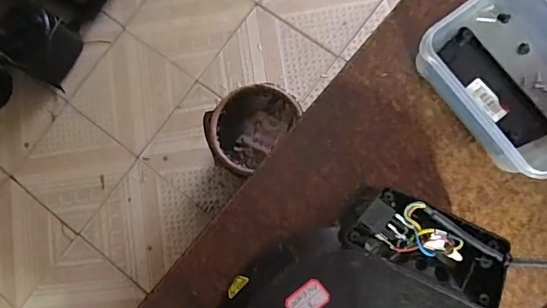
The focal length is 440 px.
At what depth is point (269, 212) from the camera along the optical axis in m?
0.50

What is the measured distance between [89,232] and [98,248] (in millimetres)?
53

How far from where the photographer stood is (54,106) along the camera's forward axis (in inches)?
47.37

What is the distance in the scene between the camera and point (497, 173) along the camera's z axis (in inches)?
20.29

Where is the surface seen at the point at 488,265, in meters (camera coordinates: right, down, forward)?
(0.184, 0.100, 0.422)

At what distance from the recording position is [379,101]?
0.52 metres

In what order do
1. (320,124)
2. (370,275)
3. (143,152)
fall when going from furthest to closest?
(143,152)
(320,124)
(370,275)

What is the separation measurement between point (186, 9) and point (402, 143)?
97.2 centimetres

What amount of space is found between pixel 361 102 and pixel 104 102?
923mm

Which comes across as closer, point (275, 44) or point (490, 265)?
point (490, 265)

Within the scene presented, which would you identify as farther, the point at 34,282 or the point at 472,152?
the point at 34,282

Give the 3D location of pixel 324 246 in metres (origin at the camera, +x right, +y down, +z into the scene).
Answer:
(0.044, 0.085, 0.413)

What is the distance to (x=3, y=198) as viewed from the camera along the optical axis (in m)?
1.14

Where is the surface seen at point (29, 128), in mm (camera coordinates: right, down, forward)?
(-697, -75, 1180)

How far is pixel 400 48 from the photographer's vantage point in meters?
0.52

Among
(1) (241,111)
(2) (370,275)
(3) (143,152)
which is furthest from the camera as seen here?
(3) (143,152)

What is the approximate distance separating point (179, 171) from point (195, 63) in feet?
1.03

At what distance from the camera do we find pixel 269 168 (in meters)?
0.50

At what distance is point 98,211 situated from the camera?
1177mm

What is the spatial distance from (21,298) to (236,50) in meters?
0.92

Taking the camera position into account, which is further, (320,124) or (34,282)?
(34,282)

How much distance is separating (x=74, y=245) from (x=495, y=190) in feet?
3.37

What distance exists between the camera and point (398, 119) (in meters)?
0.52
